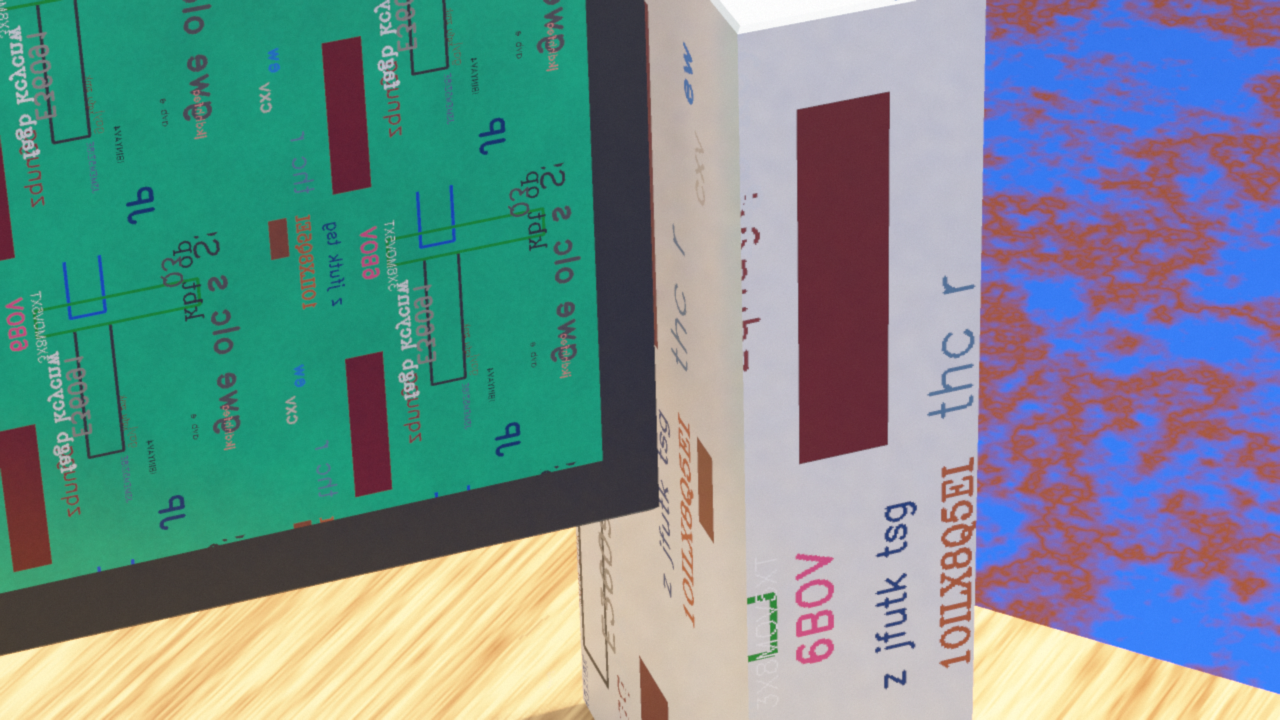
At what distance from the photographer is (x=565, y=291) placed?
24.49 inches

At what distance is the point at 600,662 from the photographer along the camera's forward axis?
741mm

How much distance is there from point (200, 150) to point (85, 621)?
0.255 ft

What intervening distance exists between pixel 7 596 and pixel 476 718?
15.6cm

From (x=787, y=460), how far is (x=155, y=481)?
0.095 m

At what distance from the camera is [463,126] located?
0.602 m

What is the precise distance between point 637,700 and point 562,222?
0.434ft

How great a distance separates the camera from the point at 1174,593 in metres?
2.336

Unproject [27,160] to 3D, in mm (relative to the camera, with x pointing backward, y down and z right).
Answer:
(-581, -27, -84)

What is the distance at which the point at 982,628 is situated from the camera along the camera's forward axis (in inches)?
30.51

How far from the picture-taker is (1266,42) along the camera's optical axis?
2.880 m

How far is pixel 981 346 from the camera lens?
2.559 metres

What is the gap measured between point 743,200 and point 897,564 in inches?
2.91

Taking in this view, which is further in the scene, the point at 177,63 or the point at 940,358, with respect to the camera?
the point at 940,358

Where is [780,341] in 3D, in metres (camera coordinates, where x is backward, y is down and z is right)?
(-0.626, -0.003, 0.021)

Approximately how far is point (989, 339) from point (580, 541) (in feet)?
6.043

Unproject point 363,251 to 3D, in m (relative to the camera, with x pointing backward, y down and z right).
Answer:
(-0.607, -0.015, -0.039)

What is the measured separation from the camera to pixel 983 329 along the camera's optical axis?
8.451ft

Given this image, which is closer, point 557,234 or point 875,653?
point 557,234

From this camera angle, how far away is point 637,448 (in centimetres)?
64.1
